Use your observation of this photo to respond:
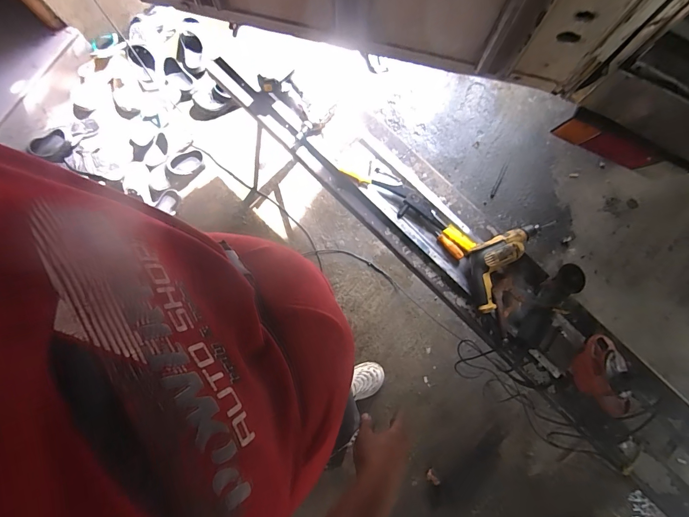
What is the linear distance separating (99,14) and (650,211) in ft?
7.816

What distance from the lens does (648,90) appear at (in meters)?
0.687

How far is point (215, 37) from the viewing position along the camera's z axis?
1.548 meters

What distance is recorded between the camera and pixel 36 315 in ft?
0.546

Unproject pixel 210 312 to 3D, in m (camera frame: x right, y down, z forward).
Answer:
(-0.102, 0.041, 0.262)

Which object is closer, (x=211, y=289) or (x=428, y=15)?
(x=211, y=289)

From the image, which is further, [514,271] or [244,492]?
[514,271]

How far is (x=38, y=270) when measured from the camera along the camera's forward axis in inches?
7.07

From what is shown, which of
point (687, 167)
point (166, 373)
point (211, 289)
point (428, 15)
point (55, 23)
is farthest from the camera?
point (55, 23)

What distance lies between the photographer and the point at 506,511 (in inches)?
50.86

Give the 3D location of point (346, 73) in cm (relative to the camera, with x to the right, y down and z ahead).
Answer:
(1.2, -86.6, 162.6)

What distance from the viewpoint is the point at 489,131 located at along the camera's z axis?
5.284 feet

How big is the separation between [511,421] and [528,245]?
2.407ft

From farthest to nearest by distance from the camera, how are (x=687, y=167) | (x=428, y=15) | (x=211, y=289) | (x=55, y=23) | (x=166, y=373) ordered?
(x=55, y=23)
(x=687, y=167)
(x=428, y=15)
(x=211, y=289)
(x=166, y=373)

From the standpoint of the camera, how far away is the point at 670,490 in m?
0.892

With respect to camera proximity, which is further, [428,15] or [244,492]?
[428,15]

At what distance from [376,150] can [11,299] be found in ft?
3.191

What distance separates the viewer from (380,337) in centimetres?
144.9

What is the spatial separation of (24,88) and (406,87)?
1.515 meters

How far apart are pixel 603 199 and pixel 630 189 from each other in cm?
12.0

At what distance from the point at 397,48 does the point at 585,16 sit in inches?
10.88

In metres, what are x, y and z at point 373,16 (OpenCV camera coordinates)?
(0.047, -0.396, 0.567)

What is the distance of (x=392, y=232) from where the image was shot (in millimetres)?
1013
